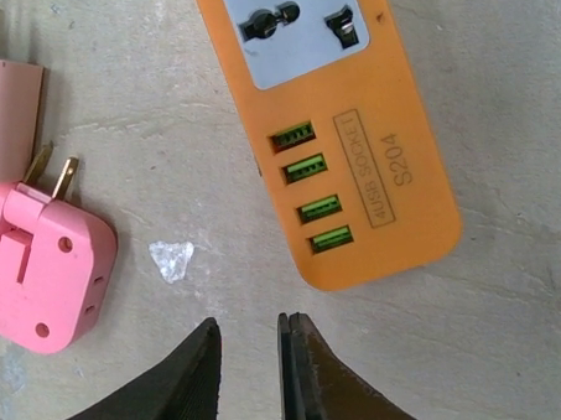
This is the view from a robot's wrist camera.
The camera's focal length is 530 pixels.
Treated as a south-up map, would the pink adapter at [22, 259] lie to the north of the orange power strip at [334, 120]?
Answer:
yes
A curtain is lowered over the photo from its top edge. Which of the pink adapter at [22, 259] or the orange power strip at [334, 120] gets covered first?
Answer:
the orange power strip
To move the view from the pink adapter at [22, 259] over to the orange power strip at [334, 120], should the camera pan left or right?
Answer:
right
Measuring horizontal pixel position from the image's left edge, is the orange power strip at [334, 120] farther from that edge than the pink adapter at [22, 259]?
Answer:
yes
